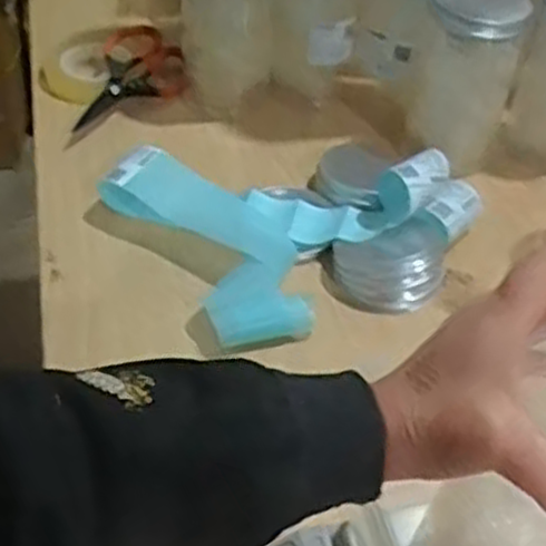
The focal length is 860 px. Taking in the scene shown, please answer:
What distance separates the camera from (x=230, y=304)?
73.8cm

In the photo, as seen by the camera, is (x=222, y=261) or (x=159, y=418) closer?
(x=159, y=418)

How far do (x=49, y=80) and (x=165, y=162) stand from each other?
26.5cm

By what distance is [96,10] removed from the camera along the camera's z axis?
1109mm

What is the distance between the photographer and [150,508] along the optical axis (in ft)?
1.111

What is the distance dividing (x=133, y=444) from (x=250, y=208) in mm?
506

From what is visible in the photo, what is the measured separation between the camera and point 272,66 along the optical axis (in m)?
0.947

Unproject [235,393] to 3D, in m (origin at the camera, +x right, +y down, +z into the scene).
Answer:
(-0.015, 0.049, 0.351)

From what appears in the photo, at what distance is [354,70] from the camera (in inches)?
37.98

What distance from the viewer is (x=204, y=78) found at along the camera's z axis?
0.936 meters

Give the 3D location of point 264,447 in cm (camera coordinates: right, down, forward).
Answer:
(-0.3, 7.1, 34.9)

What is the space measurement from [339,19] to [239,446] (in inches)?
26.47

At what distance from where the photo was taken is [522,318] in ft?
1.183

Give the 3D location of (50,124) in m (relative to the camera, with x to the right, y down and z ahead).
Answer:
(-0.250, -0.167, 0.966)

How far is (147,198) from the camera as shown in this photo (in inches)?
32.32

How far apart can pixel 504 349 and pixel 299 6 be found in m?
0.630

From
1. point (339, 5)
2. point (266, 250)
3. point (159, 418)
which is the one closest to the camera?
point (159, 418)

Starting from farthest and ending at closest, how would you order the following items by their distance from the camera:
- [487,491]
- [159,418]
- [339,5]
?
1. [339,5]
2. [487,491]
3. [159,418]

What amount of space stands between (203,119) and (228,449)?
684 mm

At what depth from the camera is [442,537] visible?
1.510ft

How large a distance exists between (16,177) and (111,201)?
4.542 ft

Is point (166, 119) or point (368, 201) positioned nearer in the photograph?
point (368, 201)

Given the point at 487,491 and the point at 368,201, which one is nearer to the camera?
the point at 487,491
